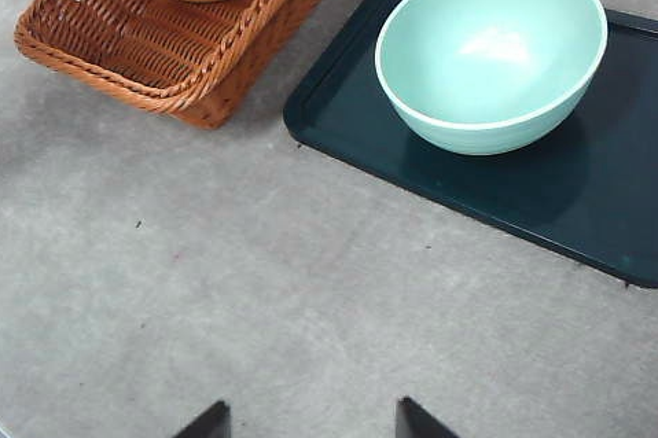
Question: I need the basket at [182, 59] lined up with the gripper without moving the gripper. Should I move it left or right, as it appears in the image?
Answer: Right

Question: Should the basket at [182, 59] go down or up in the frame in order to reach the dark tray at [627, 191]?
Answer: Down

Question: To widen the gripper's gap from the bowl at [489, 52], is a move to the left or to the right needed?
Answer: Left

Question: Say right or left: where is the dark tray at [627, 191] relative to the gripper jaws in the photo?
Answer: Right

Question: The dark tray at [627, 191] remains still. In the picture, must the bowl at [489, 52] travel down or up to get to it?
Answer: Down

